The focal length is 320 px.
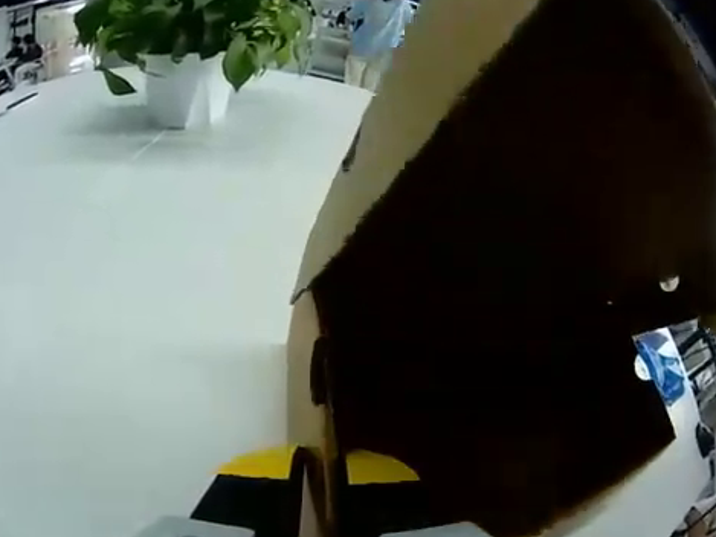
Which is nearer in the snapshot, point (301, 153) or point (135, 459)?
point (135, 459)

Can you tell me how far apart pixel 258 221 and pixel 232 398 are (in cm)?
17.9

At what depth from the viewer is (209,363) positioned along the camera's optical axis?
0.617 ft

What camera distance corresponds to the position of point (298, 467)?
0.089 metres

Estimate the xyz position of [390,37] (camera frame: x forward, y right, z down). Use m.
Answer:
(2.037, 0.305, -1.815)

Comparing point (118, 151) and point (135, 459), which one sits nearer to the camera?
point (135, 459)

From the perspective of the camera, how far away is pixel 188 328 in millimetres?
200

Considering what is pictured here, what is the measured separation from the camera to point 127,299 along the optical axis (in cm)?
19.7

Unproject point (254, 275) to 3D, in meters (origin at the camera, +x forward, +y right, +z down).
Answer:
(0.253, -0.085, 0.005)

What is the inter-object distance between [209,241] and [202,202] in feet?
0.209

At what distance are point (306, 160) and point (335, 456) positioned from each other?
39.5 cm

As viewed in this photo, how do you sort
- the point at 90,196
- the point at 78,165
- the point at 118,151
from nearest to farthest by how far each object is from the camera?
the point at 90,196 < the point at 78,165 < the point at 118,151

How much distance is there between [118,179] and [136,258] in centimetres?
15.1

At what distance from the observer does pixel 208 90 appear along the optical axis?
38.4 centimetres

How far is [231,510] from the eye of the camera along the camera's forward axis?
0.193 ft

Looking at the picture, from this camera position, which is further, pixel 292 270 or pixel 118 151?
pixel 118 151

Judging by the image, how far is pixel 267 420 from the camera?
17.5cm

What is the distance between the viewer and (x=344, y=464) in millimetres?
87

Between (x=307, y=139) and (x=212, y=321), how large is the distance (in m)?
0.359

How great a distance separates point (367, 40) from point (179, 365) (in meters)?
2.646

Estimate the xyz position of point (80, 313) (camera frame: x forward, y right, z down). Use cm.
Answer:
(17.3, -20.8, 2.9)

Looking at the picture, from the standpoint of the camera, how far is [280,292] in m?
0.250

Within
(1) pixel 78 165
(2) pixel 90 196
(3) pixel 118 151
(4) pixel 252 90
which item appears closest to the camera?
(2) pixel 90 196
